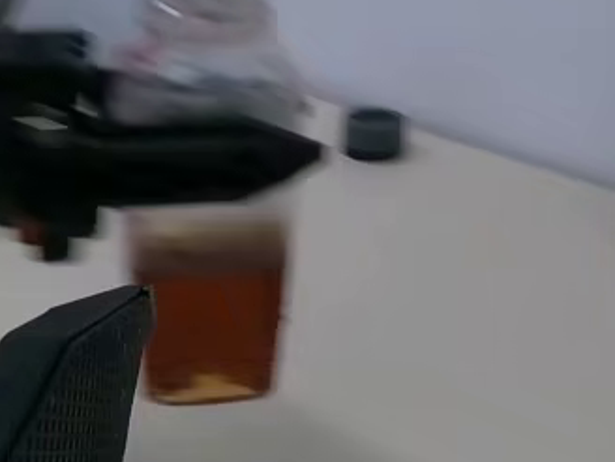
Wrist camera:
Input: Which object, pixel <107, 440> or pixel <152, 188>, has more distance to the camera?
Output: pixel <152, 188>
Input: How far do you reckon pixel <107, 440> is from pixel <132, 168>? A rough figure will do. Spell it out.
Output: sixteen centimetres
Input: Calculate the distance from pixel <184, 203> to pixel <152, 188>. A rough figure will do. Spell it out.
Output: one centimetre
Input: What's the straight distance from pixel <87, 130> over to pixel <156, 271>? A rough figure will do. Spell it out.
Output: five centimetres
